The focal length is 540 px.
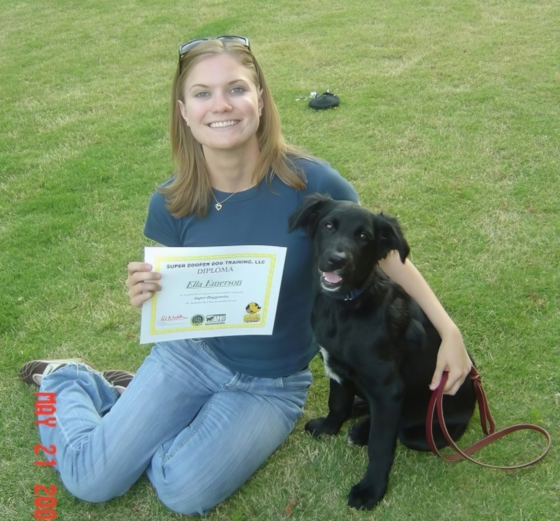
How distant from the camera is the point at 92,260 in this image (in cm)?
409

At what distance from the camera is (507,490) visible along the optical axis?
2383 mm

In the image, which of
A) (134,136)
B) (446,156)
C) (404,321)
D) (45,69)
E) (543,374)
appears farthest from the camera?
(45,69)

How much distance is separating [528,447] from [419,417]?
1.90 feet

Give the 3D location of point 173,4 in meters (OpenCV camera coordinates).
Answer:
(-2.08, -5.00, 10.62)

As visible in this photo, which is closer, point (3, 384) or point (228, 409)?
point (228, 409)

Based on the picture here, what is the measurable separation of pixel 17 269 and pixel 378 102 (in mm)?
4101

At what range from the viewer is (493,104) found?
5.77m

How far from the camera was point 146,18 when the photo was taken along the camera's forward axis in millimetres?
9930

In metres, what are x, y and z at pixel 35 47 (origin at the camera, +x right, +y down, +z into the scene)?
(-4.18, -3.64, 9.29)

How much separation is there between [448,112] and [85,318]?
4209 millimetres

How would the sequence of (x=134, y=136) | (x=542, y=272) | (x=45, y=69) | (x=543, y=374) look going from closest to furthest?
1. (x=543, y=374)
2. (x=542, y=272)
3. (x=134, y=136)
4. (x=45, y=69)

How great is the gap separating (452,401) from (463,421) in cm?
15

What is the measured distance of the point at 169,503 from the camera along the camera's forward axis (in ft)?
7.69

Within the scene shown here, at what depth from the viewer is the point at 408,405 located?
94.8 inches

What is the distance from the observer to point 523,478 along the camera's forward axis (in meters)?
2.43

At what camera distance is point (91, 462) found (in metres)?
2.36

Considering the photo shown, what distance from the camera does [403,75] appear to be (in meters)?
6.71

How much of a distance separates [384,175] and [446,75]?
2.59 m

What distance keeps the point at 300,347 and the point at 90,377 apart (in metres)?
1.10

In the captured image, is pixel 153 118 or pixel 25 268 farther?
pixel 153 118

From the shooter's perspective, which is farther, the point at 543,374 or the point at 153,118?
the point at 153,118

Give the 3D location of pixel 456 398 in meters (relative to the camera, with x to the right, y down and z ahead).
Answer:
(0.78, 0.61, 2.41)
